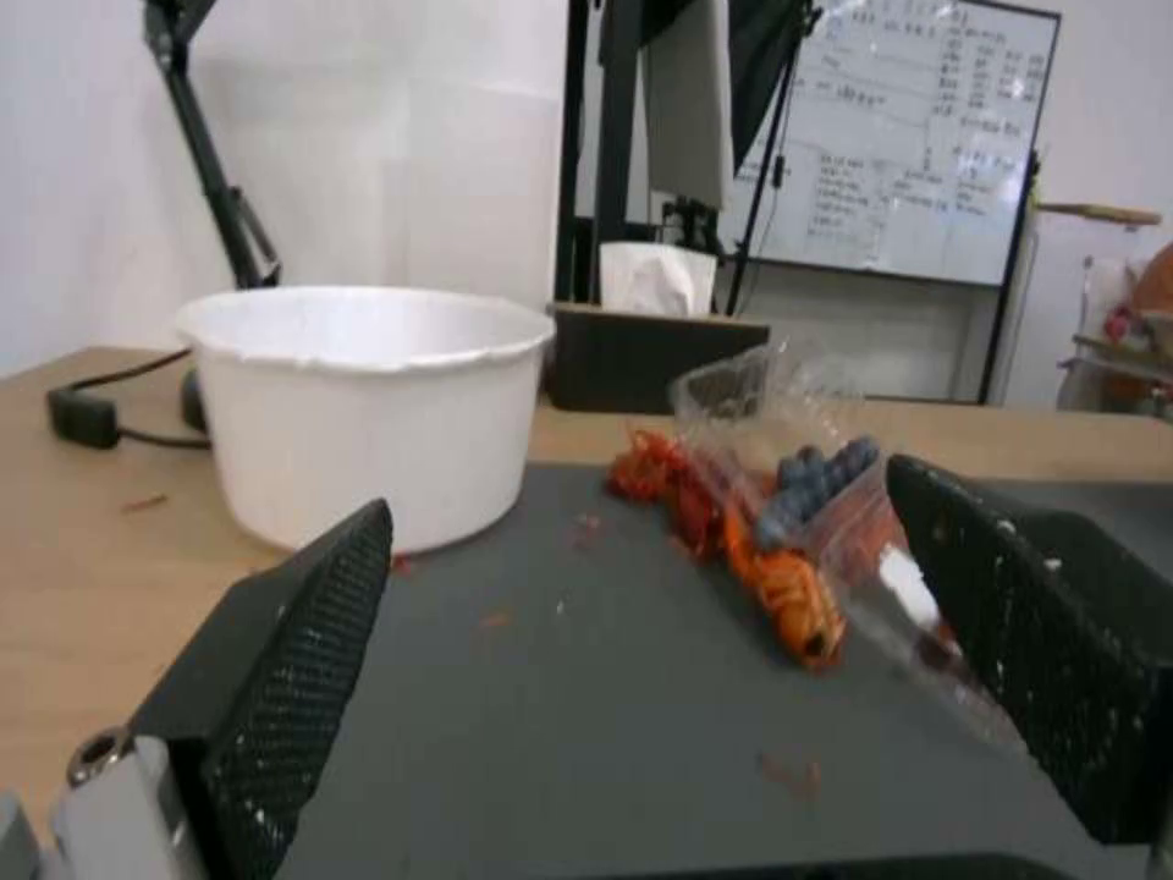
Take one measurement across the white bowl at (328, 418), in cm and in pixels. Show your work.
Physical span ≈ 17.9 cm
Opposite edges: (207, 416), (531, 423)
Span in pixels = √((531 - 207)² + (423 - 416)²) = 324 px
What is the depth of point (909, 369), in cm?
305.9
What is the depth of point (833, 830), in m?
0.215
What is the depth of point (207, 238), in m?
0.634
